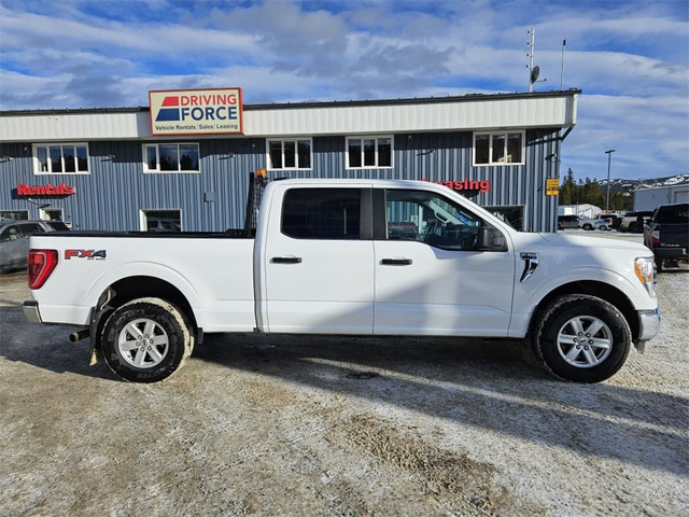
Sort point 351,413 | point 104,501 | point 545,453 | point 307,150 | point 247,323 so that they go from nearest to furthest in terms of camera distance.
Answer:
point 104,501, point 545,453, point 351,413, point 247,323, point 307,150

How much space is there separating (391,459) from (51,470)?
222cm

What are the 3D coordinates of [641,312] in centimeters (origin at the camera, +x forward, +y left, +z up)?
(423, -274, -50)

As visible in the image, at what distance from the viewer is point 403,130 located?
16594mm

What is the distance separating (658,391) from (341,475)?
10.5 feet

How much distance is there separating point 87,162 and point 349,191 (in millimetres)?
17893

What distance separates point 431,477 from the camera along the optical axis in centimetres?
285

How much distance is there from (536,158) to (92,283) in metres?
16.2

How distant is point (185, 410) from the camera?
3.84 m

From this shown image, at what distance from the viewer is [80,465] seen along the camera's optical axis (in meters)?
3.02

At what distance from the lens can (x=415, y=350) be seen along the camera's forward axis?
546 cm

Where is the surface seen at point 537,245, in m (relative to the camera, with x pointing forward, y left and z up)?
(4.27, -1.80, 0.13)

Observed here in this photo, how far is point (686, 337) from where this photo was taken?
6.14 m

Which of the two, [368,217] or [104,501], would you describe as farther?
[368,217]

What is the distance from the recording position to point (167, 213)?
61.2ft

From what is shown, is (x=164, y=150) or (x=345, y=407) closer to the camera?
(x=345, y=407)

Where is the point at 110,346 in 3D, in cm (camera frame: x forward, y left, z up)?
(432, 221, -83)

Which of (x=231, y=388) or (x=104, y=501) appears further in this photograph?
(x=231, y=388)

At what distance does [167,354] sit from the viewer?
438cm

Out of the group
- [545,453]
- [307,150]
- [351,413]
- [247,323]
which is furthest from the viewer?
[307,150]

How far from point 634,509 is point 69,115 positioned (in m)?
20.5

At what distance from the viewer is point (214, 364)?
5.03m

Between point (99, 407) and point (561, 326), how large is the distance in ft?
13.6
